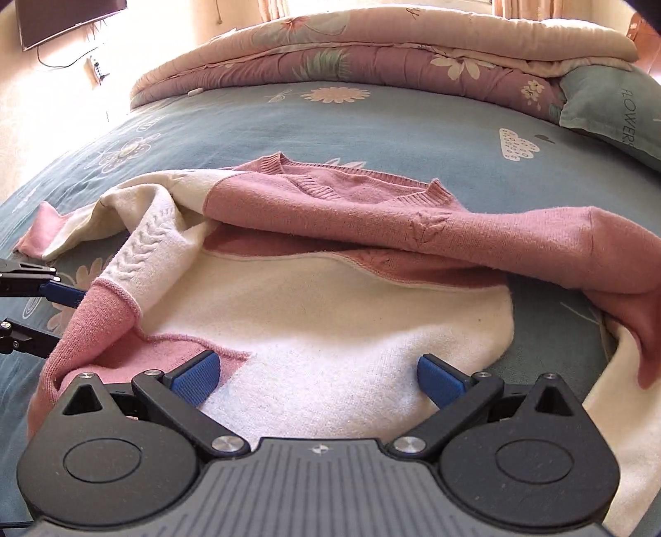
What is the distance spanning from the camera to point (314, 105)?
1.708 feet

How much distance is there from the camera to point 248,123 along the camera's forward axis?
489mm

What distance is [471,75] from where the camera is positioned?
49.6cm

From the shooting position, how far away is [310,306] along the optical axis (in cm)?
19.5

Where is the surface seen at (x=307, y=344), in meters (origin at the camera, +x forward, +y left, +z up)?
(0.169, 0.008, -0.033)

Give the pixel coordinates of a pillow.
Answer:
(611,111)

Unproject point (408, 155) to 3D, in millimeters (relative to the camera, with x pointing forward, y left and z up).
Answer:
(341, -106, 158)

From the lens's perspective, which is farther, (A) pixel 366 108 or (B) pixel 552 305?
(A) pixel 366 108

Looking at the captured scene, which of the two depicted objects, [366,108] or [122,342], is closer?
[122,342]

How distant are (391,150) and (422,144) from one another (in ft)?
0.163

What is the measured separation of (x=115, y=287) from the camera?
0.535ft

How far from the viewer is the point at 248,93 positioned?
27.50 inches

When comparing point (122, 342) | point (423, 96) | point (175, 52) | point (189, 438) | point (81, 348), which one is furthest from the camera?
point (175, 52)

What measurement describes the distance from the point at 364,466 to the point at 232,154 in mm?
440

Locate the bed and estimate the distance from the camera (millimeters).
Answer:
(372, 124), 424 millimeters

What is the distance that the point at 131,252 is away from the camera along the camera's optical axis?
182mm

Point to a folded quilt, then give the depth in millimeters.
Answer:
(372, 45), 578 millimeters

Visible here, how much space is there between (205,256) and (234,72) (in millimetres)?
833

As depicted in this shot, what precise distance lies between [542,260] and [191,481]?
20.8 cm

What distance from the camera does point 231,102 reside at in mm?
642
